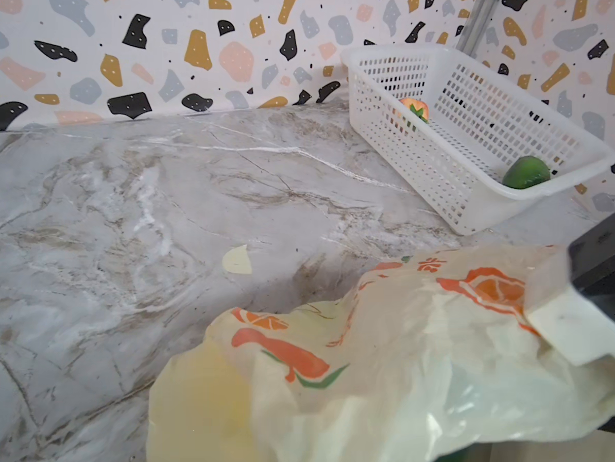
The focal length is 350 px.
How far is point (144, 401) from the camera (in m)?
0.276
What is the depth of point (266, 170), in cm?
48.6
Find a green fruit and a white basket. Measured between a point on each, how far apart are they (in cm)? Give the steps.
Green fruit: pixel (529, 172), depth ≈ 49.1 cm
White basket: pixel (488, 125), depth ≈ 59.2 cm
Gap in the image plane ≈ 9.7 cm
Depth gap = 59.2 - 49.1 = 10.1 cm
Straight-line distance = √(gap in the image plane² + depth gap²) = √(9.7² + 10.1²) = 14.0 cm
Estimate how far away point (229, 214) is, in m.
0.420
